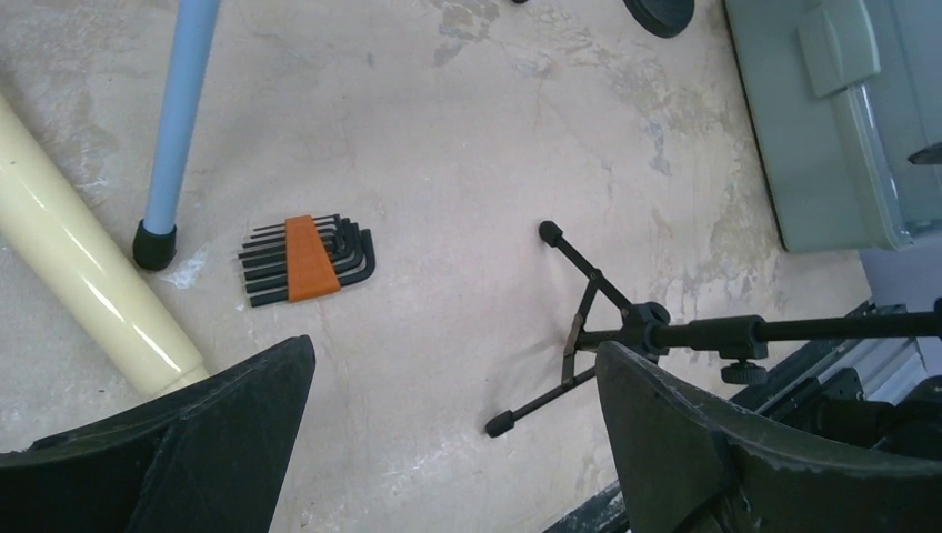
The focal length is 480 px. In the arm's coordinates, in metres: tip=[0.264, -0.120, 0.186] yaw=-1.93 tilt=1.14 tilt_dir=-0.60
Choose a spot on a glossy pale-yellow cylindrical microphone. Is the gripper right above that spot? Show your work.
Glossy pale-yellow cylindrical microphone: pixel (77, 278)
Spot straight below the gripper: (332, 365)
Gap right in the image ≈ -0.127 m
Gap up in the image ≈ 0.036 m
Image right, in the arm's axes = (cos(yaw), sin(yaw)) = (cos(-1.93), sin(-1.93)) = (-0.352, -0.936)
Image up, in the arm's axes = (-sin(yaw), cos(yaw)) = (0.936, -0.352)
Move = gap right · image right + gap up · image up = -0.127 · (-0.352, -0.936) + 0.036 · (0.936, -0.352) = (0.078, 0.106) m
Goal = tip + move = (0.264, -0.120) + (0.078, 0.106) = (0.342, -0.014) m
Length of the move = √(0.078² + 0.106²) = 0.132 m
Lined up (within 0.02 m)? 0.132 ≥ 0.02, so no
